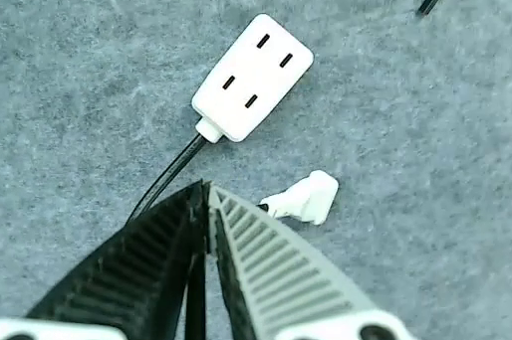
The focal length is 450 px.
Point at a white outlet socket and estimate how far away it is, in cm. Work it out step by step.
Location: (252, 78)
Endpoints: (203, 136), (289, 33)
Apparent size = sqrt((289 - 203)^2 + (136 - 33)^2) = 134 px
Actual size ≈ 5.8 cm
Distance = focal length * actual size / apparent size = 450 * 5.8 / 134 = 19.5 cm
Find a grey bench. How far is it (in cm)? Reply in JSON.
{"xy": [31, 43], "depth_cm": 19.8}
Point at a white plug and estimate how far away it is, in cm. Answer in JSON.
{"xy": [305, 199], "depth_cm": 21.2}
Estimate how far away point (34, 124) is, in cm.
20.7
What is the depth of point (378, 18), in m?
0.21
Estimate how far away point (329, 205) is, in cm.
21.7
